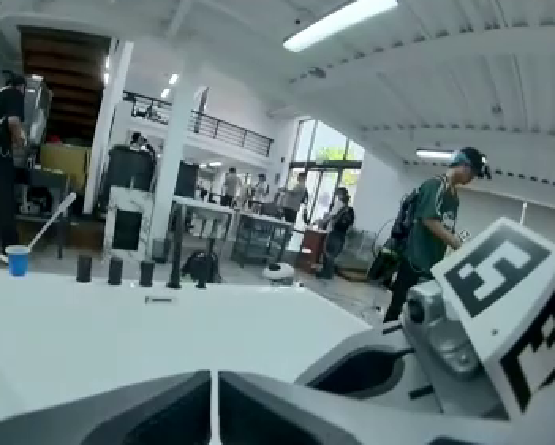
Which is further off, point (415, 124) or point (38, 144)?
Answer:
Looks like point (415, 124).
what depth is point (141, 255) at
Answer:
That's 2.20 m.
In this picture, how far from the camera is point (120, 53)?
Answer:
Close to 2.23 m.
